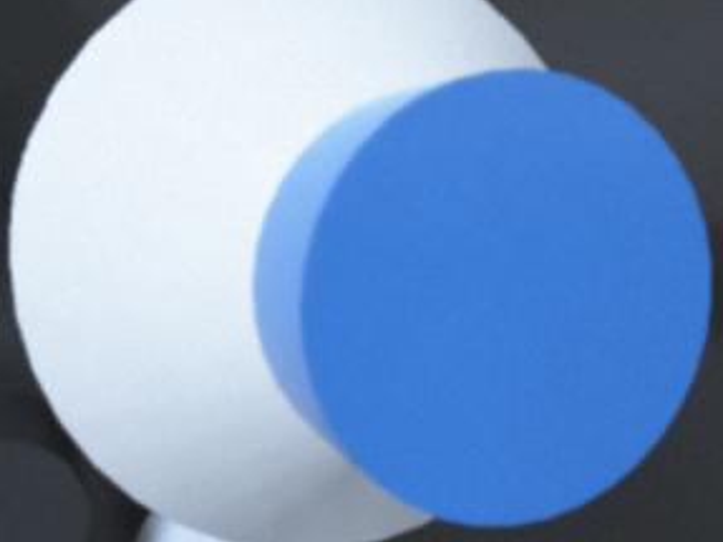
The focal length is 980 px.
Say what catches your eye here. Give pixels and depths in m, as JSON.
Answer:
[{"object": "bottle", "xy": [386, 268], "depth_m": 0.060}]

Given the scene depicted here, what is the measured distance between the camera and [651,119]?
0.22 metres

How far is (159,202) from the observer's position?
0.08 metres

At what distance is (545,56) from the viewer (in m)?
0.21

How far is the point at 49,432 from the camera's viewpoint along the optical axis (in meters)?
0.16

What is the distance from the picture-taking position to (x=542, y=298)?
6.4 centimetres

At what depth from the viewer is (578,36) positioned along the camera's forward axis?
211mm
